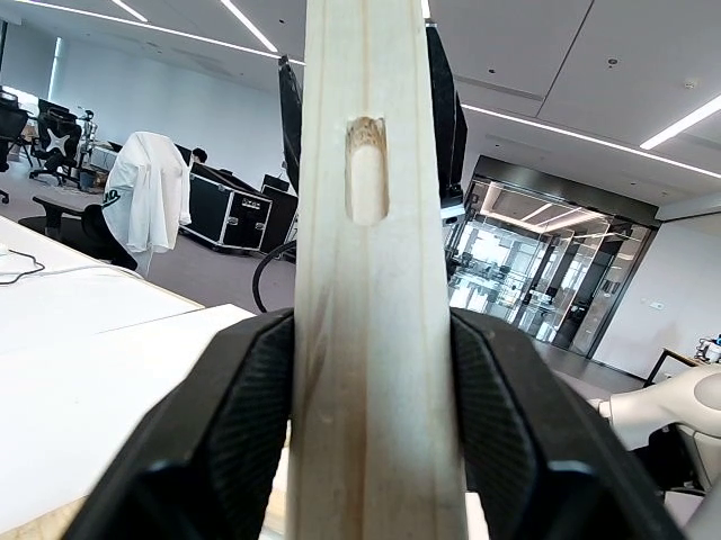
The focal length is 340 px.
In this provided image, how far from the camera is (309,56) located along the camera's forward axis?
10.7 centimetres

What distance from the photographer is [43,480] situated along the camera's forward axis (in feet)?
1.065

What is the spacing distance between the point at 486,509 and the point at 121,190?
7.258 feet

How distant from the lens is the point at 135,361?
55.0 centimetres

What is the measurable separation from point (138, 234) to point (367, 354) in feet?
7.162

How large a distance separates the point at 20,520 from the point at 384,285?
0.412 m

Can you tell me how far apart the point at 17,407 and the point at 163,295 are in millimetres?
466

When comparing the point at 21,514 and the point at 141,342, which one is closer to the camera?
the point at 21,514

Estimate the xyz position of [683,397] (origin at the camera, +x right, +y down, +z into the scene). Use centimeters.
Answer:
(23.5, 7.7, 25.3)

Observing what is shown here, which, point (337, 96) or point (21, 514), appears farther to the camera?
point (21, 514)

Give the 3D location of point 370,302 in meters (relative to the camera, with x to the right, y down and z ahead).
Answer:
(0.001, 0.002, 0.083)

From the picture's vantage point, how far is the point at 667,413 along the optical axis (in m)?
0.257

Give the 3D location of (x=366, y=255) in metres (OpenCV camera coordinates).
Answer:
(0.000, -0.010, 0.086)

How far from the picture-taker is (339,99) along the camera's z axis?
101 millimetres

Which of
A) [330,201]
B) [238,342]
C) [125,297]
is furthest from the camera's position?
[125,297]

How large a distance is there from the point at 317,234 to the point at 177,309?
2.650 feet

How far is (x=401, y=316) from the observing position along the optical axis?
82 millimetres

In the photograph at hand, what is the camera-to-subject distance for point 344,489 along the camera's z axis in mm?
75

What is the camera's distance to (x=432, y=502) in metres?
0.072

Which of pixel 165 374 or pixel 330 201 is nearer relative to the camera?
pixel 330 201

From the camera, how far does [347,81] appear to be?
102mm

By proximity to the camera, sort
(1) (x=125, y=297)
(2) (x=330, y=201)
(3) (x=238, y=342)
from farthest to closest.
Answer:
(1) (x=125, y=297), (2) (x=330, y=201), (3) (x=238, y=342)

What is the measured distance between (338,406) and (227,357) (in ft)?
0.091
